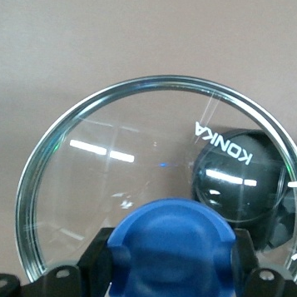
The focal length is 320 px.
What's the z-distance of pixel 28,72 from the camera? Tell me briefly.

501 mm from the camera.

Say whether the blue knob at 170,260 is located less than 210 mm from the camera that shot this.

yes

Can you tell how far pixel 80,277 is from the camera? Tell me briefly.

About 119 mm from the camera.

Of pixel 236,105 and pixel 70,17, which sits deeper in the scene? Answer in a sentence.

Pixel 70,17, it's more distant.

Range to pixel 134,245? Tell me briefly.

Close to 139 mm.

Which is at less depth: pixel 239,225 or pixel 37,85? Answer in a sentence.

It looks like pixel 239,225 is nearer.

